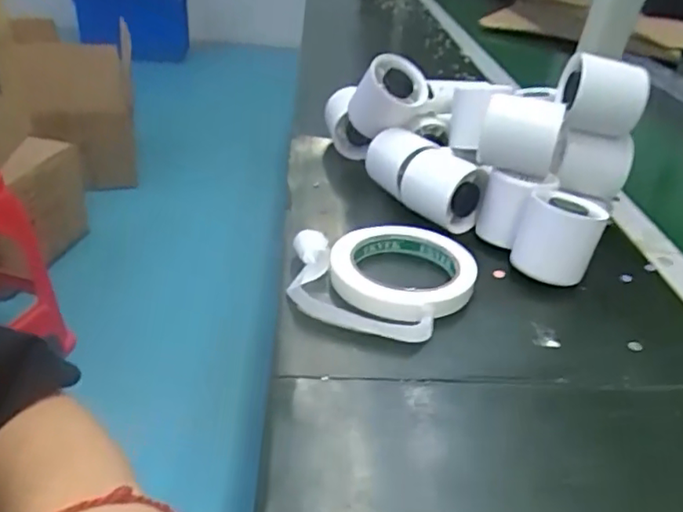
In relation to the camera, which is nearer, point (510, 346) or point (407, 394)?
point (407, 394)

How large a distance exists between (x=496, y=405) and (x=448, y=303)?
84mm

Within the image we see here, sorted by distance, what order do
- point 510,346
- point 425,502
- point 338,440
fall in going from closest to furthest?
1. point 425,502
2. point 338,440
3. point 510,346

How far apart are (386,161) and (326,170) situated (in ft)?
0.212

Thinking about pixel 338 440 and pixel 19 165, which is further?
pixel 19 165

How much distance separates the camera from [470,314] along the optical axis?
415 millimetres

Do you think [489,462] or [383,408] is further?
[383,408]

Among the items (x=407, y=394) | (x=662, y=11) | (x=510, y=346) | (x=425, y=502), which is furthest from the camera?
(x=662, y=11)

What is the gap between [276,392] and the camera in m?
0.342

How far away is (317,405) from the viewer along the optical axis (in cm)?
33.5

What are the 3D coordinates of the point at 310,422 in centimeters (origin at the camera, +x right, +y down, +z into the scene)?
(-1.5, 8.9, 32.5)

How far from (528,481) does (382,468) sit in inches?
2.91

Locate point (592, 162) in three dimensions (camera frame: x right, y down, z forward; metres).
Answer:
(0.210, -0.078, 0.499)

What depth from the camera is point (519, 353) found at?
38.2 centimetres

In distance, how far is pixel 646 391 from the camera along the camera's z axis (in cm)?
35.6

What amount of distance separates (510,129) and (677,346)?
0.193 metres

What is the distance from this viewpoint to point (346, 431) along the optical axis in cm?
32.1

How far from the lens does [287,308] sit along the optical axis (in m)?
0.415

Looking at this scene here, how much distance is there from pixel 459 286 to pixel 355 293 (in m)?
0.072

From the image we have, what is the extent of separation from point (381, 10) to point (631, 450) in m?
1.221

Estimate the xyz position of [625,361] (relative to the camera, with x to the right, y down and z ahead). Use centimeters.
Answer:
(18.6, 6.9, 38.4)

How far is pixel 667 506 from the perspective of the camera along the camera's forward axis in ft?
0.926

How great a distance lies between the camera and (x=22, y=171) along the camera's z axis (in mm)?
1454
